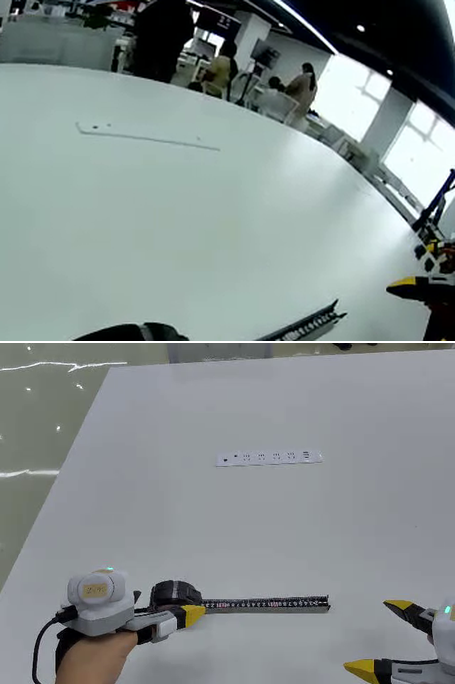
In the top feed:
Q: which of the point at x=299, y=157 and the point at x=355, y=124 does the camera see from farther away
Answer in JSON.
A: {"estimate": "point at x=355, y=124"}
Q: camera to the point at x=96, y=287 longer than camera to the point at x=96, y=143? Answer in JSON.
A: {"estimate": false}
Q: I want to know how far the point at x=123, y=270 is from the camera. (Unit: centimetres) No need to be exact. Answer in JSON.
A: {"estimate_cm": 22}
